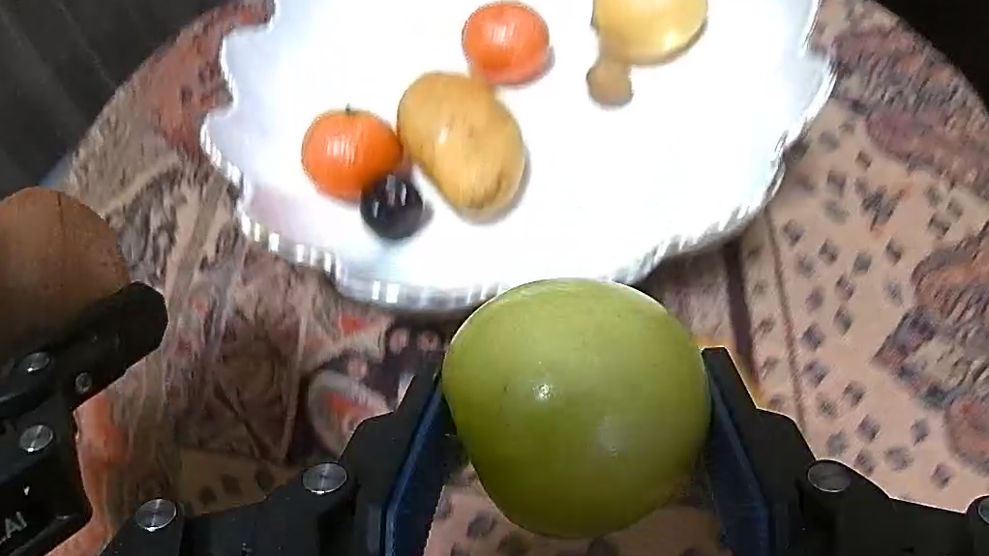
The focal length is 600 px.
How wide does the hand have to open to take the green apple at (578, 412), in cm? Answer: 4.3 cm
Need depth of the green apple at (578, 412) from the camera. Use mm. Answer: 85 mm
